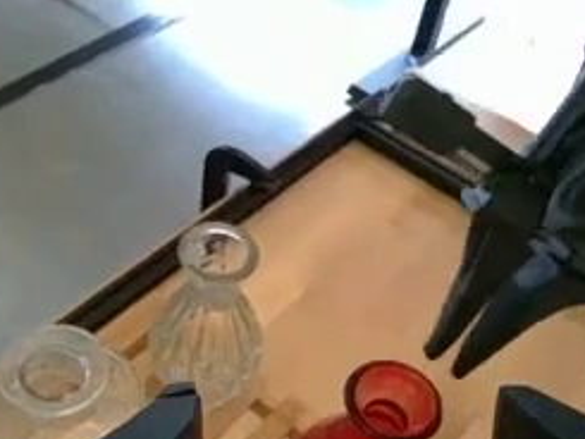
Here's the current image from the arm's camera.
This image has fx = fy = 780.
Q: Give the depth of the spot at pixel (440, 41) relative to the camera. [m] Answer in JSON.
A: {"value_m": 2.75}
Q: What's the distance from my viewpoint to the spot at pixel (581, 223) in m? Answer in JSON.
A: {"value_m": 0.30}
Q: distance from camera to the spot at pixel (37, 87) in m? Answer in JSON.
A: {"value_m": 2.31}
